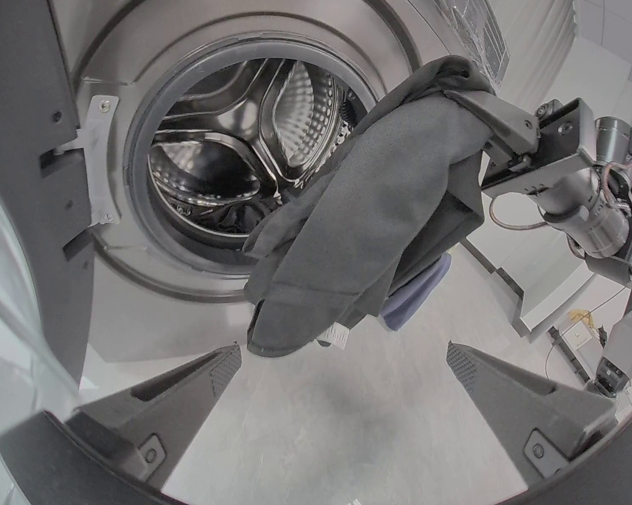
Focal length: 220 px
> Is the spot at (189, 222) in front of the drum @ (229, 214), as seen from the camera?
yes
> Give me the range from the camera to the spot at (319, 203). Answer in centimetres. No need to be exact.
14 centimetres
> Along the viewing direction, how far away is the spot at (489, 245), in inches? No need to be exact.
77 inches
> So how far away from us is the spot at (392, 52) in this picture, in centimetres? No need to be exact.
17 centimetres
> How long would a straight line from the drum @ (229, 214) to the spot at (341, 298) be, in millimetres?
362 millimetres
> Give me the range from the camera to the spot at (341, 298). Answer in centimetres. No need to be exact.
16 centimetres
